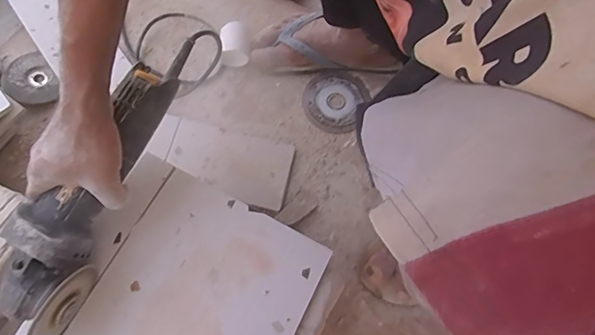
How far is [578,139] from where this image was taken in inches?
6.44

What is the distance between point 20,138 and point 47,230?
0.956 ft

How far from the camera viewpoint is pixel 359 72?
0.679 metres

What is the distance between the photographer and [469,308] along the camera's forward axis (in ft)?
0.584

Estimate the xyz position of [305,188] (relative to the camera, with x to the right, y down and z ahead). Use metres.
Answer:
(0.010, 0.027, 0.612)

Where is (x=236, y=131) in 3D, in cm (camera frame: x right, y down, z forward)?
(-9.0, -5.3, 62.6)

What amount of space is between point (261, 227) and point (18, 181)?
1.213 ft

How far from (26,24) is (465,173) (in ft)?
2.412

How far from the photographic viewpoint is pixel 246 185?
595 millimetres

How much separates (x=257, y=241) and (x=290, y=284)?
5.5 cm

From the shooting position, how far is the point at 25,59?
2.101 feet

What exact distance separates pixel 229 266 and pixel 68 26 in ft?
0.903

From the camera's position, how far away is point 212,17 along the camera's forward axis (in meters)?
0.709

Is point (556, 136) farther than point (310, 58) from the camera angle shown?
No

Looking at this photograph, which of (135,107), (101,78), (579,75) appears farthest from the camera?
(135,107)

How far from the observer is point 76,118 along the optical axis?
0.362 metres

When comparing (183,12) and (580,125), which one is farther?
(183,12)

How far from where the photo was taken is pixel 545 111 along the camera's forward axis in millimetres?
173

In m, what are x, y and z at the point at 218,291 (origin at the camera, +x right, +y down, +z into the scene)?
(-0.082, 0.125, 0.450)

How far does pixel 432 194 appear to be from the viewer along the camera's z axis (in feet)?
0.577

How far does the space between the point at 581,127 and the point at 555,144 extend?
0.040ft

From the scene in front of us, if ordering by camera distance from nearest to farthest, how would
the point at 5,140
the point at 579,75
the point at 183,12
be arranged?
the point at 579,75 < the point at 5,140 < the point at 183,12

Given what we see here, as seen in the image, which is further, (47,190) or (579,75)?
(47,190)
